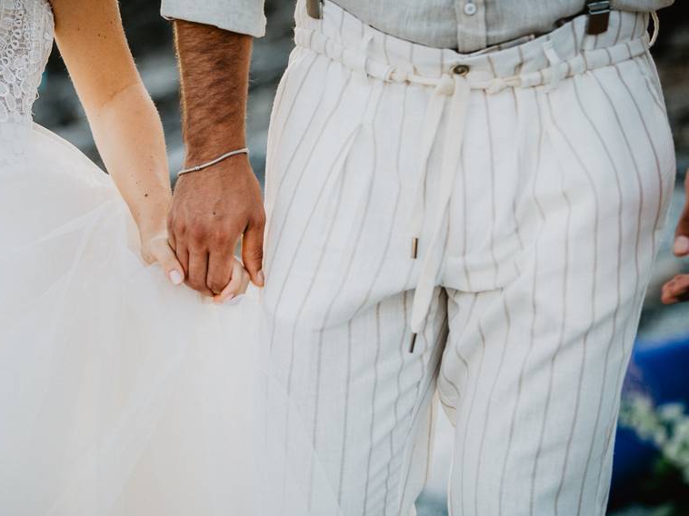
Taking its longest dimension, the white drawstring at (443, 194) measures about 23.2 cm.
Taking its longest dimension, the silver bracelet at (213, 162) measures about 6.8 cm.
The silver bracelet at (213, 162) sits 115.7 cm from the camera.
